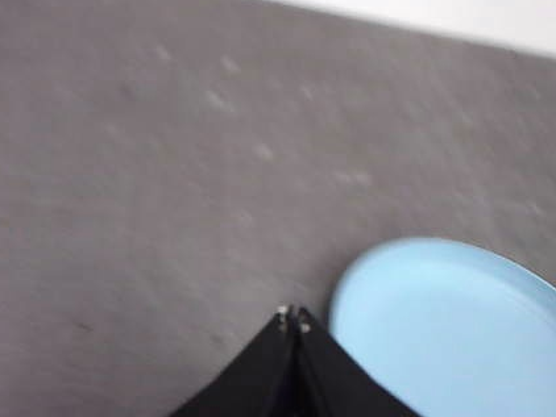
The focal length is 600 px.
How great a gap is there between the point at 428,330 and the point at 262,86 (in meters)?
0.30

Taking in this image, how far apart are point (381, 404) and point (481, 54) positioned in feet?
2.60

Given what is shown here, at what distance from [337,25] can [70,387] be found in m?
0.57

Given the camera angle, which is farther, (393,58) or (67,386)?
(393,58)

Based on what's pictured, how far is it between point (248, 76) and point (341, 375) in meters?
0.52

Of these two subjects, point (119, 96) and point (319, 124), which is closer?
point (119, 96)

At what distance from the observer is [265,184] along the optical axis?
0.47 metres

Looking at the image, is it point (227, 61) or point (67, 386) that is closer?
point (67, 386)

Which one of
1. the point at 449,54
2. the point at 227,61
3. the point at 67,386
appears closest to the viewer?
the point at 67,386

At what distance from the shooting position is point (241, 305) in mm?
368

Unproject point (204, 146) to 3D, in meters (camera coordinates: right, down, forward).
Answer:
(-0.059, -0.050, 0.483)

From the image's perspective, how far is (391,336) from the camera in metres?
0.38

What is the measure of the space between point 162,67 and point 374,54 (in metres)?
0.28

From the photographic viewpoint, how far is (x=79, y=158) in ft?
1.42

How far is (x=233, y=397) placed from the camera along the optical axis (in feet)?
0.30

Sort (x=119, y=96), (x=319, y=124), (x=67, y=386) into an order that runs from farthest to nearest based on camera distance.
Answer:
(x=319, y=124)
(x=119, y=96)
(x=67, y=386)

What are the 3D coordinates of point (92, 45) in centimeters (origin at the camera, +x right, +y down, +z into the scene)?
(-16.9, -15.0, 55.4)

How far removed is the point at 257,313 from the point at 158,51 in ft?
1.05

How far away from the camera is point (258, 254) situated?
40.6 centimetres

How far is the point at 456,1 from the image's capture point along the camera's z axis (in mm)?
797

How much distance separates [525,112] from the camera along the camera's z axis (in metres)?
0.70

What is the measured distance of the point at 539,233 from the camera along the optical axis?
0.52 meters

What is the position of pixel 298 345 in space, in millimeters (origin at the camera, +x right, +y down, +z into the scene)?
(4, 25, 110)
